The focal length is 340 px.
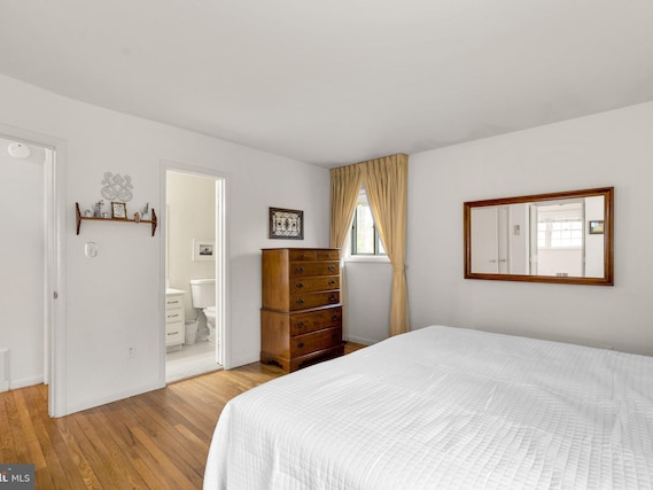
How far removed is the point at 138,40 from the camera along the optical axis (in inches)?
73.4

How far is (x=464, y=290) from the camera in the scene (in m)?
3.63

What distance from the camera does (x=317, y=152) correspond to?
13.0 feet

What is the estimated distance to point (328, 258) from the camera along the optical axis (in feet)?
13.1

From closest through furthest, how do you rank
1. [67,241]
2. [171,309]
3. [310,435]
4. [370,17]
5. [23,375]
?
[310,435] < [370,17] < [67,241] < [23,375] < [171,309]

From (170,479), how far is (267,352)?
1928 mm

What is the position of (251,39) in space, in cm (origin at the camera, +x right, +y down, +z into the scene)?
(-41, -113, 186)

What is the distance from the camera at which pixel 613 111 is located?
2.81m

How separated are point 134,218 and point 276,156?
1.81 metres

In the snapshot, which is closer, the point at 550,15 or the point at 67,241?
the point at 550,15

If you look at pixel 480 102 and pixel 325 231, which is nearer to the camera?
pixel 480 102

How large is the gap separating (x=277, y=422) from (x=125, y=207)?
2432 mm

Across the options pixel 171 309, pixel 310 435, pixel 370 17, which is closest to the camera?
pixel 310 435

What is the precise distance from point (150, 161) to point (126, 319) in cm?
140

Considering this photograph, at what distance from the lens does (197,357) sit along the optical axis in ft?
13.0

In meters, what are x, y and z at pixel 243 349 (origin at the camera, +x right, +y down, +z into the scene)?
(-0.91, 1.15, 3.72)

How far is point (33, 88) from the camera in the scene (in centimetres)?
239

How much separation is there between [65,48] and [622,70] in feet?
11.2

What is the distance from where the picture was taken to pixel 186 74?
87.3 inches

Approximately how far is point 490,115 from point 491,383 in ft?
7.55

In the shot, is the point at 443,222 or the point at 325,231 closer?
the point at 443,222

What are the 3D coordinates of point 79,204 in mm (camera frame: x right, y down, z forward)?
(-1933, -314, 2631)

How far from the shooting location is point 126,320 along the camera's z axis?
2.87 metres
